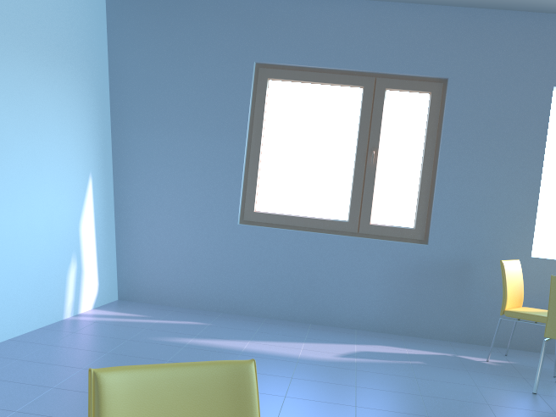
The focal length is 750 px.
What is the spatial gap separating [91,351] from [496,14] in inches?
148

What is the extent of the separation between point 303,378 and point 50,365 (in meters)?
1.36

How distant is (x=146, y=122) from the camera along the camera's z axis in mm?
5953

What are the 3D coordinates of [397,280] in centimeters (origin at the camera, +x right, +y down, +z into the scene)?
(91, 55, 577)

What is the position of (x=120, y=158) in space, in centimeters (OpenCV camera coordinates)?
(-125, -40, 598)

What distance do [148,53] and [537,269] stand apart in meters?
3.41

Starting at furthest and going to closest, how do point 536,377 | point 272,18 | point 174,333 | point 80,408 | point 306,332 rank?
point 272,18 > point 306,332 > point 174,333 > point 536,377 > point 80,408

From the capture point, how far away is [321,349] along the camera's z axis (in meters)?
4.94

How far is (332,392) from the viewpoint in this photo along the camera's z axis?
12.8ft

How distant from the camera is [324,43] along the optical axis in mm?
5797

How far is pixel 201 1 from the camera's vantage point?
5.89 metres

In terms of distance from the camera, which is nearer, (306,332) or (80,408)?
(80,408)

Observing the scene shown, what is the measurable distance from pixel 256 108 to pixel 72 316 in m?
2.12

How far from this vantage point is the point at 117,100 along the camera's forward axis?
5974 millimetres

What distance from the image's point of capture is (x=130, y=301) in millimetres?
5993

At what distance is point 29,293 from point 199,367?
3380 millimetres

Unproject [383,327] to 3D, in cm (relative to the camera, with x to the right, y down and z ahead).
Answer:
(81, 92, 579)

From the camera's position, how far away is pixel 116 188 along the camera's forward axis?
19.6ft

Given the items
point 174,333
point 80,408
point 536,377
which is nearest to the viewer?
point 80,408

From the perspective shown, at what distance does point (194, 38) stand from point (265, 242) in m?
1.68

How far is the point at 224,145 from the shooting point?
589cm

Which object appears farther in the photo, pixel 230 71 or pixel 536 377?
pixel 230 71

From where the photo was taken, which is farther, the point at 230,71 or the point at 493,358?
the point at 230,71
